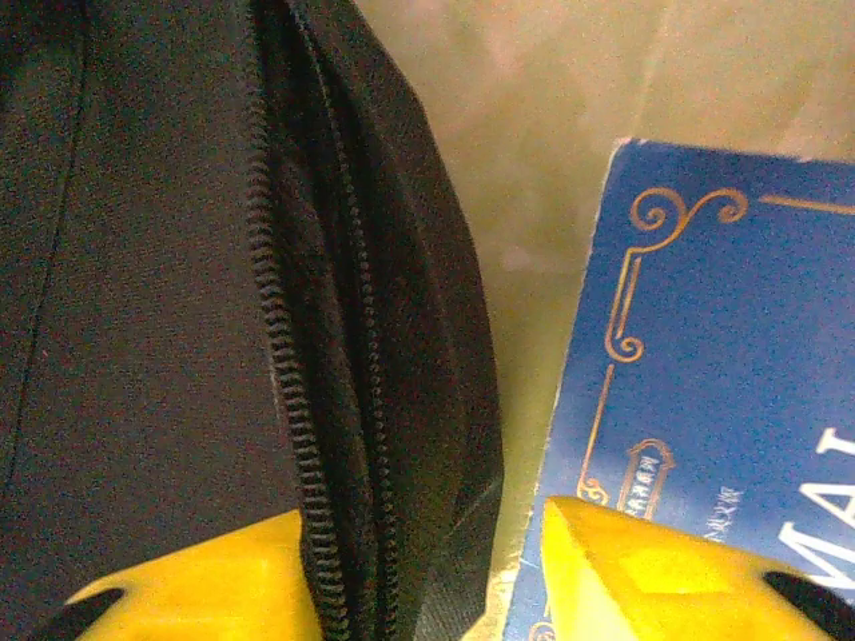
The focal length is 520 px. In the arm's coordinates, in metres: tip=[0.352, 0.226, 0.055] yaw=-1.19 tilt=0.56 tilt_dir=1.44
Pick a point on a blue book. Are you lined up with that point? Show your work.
Blue book: pixel (722, 349)
Where the gripper would land: (441, 525)
Gap right in the image ≈ 0.042 m
Gap up in the image ≈ 0.030 m
Image right, in the arm's axes = (cos(yaw), sin(yaw)) = (cos(-1.19), sin(-1.19)) = (0.372, -0.928)
Image up, in the arm's axes = (-sin(yaw), cos(yaw)) = (0.928, 0.372)
Move = gap right × image right + gap up × image up = 0.042 × (0.372, -0.928) + 0.030 × (0.928, 0.372) = (0.043, -0.028) m
Goal = tip + move = (0.352, 0.226) + (0.043, -0.028) = (0.395, 0.198) m
Length of the move = √(0.043² + (-0.028)²) = 0.051 m
Lined up (within 0.02 m)? 0.051 ≥ 0.02, so no
